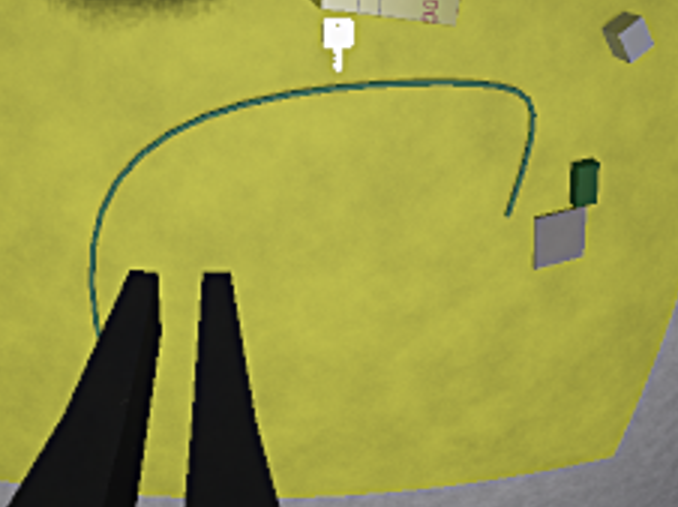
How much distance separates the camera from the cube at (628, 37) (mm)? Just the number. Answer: 469
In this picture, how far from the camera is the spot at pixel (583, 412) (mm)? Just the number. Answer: 720
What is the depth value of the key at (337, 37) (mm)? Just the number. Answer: 460
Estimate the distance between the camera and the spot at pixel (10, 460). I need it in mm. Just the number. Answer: 641
